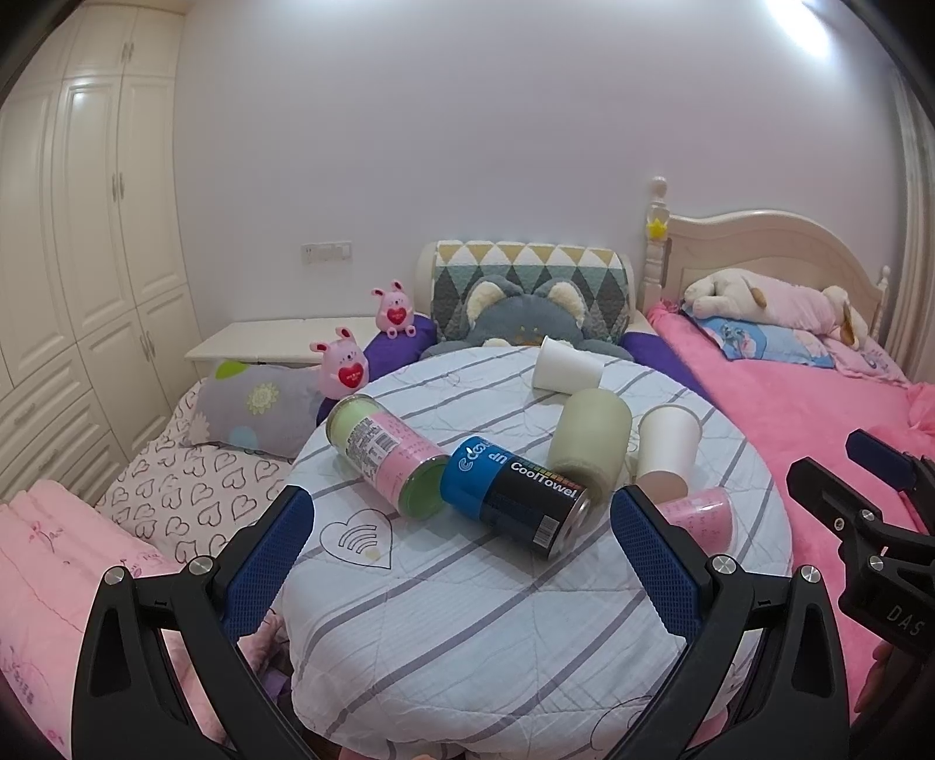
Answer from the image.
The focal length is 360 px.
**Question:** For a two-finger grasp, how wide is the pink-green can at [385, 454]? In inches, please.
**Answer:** About 2.4 in.

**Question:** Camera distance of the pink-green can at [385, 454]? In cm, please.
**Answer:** About 29.1 cm.

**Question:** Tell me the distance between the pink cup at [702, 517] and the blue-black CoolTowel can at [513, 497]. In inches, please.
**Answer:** About 5.9 in.

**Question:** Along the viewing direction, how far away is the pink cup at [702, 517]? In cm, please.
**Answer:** About 21.0 cm.

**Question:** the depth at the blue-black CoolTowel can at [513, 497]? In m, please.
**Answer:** About 0.256 m.

